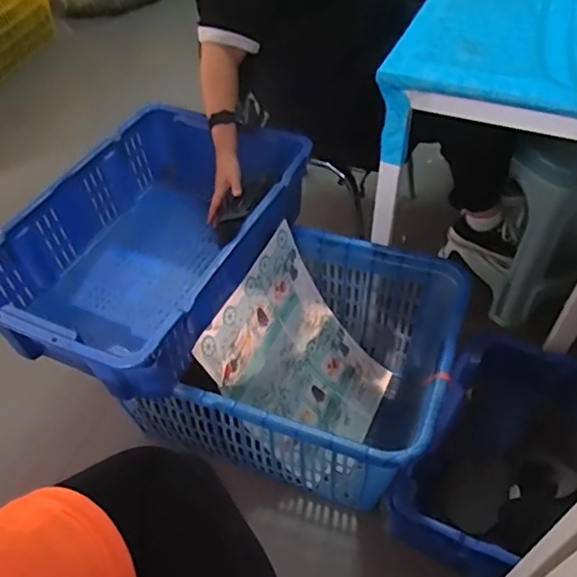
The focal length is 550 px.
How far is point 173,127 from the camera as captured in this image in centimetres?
135.7

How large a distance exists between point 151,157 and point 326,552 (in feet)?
3.33

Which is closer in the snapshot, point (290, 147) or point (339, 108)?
point (290, 147)

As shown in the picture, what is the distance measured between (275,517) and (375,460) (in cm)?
44.3

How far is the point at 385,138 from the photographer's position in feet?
3.59

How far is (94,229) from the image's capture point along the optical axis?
1.28m

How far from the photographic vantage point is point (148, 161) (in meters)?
1.39

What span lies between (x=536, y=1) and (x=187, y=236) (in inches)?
33.85

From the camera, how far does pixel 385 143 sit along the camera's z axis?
3.610ft

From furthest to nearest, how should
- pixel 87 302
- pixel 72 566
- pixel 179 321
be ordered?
pixel 87 302 → pixel 179 321 → pixel 72 566

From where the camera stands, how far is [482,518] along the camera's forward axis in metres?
1.05

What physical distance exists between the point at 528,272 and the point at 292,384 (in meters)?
0.74

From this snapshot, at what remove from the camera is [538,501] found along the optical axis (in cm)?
97.8

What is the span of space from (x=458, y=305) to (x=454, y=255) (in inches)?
22.97

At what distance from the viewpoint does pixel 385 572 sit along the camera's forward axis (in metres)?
1.10

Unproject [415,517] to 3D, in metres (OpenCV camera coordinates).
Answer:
(0.238, 0.430, 0.994)

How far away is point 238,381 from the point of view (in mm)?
1111

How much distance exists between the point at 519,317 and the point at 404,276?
1.874ft

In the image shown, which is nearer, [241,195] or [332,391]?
[241,195]

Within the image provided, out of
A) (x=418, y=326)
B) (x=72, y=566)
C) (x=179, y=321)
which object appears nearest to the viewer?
(x=72, y=566)

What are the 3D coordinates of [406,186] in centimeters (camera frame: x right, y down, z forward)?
(41.5, -34.9, 201.5)

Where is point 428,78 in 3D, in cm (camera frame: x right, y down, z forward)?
(23.3, -34.4, 97.2)

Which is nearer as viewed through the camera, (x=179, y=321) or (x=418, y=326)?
(x=179, y=321)
